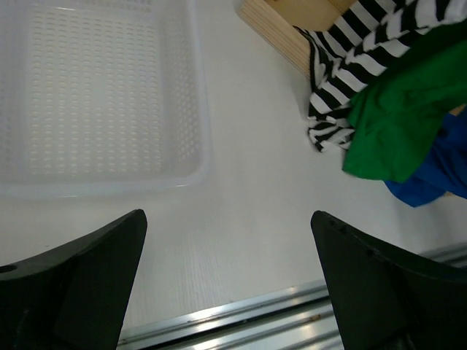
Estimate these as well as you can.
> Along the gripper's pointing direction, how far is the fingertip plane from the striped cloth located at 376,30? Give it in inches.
11.8 in.
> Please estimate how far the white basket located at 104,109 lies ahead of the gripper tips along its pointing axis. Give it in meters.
0.259 m or so.
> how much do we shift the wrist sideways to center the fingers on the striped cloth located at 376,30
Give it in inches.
That's 7.2 in to the right.
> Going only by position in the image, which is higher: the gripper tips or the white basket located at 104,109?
The white basket located at 104,109 is higher in the image.
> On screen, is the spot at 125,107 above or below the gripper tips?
The spot at 125,107 appears above the gripper tips in the shot.
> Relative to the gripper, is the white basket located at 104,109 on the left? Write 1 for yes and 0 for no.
1
